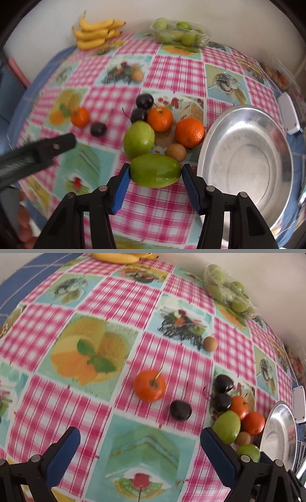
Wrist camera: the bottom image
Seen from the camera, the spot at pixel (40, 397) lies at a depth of 0.14 m.
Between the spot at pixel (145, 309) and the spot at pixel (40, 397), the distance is 0.21 m.
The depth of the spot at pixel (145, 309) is 0.23 m.
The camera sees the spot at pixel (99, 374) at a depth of 0.17 m.
